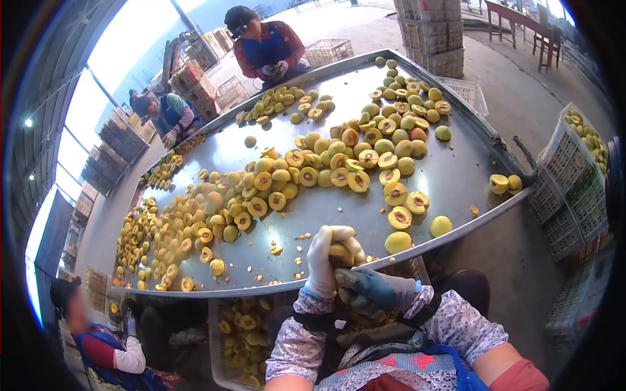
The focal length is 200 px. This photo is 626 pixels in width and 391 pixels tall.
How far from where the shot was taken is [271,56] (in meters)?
1.004

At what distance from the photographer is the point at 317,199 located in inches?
23.64

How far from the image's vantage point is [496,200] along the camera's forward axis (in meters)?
0.376

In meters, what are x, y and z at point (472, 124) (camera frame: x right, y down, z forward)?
(0.539, -0.219, 0.512)

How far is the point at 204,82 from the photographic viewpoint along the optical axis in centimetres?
176.4

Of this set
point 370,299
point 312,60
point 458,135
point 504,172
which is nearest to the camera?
point 370,299

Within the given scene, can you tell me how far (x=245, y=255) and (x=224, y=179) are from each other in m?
0.319

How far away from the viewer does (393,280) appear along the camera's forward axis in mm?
294

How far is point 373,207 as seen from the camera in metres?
0.530

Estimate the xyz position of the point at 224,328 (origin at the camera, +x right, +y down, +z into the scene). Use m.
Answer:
(-0.374, 0.576, 0.604)

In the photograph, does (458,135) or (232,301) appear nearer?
(458,135)

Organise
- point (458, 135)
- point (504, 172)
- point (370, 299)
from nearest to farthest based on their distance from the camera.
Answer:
1. point (370, 299)
2. point (504, 172)
3. point (458, 135)

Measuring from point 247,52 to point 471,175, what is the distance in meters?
1.296

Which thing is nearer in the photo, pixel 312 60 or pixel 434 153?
pixel 434 153

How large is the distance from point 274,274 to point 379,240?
29.6cm

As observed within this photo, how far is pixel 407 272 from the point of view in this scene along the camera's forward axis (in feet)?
2.054

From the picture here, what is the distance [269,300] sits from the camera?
1.962ft

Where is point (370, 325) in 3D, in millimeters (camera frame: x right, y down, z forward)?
(184, 463, 541)

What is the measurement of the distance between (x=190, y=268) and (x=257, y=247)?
338mm

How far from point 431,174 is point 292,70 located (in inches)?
40.45

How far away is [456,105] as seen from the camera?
558 mm

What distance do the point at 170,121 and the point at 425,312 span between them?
69.88 inches
